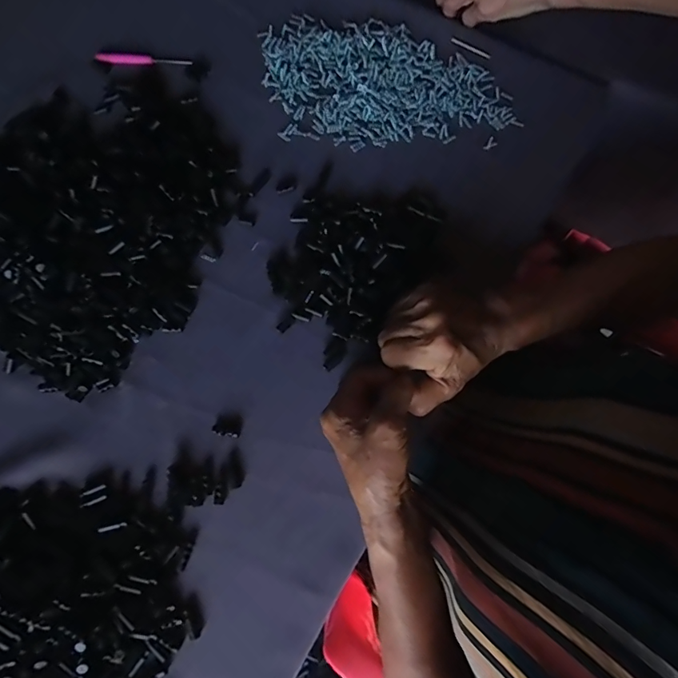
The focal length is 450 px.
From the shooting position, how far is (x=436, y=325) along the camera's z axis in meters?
0.33

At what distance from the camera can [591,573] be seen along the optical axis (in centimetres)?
21.1

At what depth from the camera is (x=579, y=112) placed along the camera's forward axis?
0.53m

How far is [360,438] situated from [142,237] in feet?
0.89

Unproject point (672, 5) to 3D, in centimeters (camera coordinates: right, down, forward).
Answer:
(25.2, -25.3, 34.0)

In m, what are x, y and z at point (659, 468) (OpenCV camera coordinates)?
(0.159, 0.064, 0.222)

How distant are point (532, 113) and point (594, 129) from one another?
76 mm

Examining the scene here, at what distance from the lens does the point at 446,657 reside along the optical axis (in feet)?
1.01

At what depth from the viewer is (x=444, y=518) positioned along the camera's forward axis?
1.111ft

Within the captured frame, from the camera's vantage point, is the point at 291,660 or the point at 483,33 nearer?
the point at 291,660

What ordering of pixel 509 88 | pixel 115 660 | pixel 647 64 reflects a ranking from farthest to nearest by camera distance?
pixel 509 88 → pixel 647 64 → pixel 115 660

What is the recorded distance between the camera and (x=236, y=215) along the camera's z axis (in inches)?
17.61

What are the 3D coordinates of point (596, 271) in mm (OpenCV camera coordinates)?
(219, -57, 382)

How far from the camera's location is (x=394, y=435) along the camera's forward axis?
0.31 m

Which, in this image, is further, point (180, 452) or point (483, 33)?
point (483, 33)

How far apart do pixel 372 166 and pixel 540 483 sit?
0.33 metres

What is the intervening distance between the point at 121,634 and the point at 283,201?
15.90 inches

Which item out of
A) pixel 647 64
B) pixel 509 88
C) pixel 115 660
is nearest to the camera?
pixel 115 660

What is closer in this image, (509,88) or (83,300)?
(83,300)

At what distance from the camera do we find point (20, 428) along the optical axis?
0.41 meters

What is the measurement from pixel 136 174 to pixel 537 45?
435 millimetres

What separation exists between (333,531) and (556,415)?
211mm

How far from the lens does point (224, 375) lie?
0.42 m
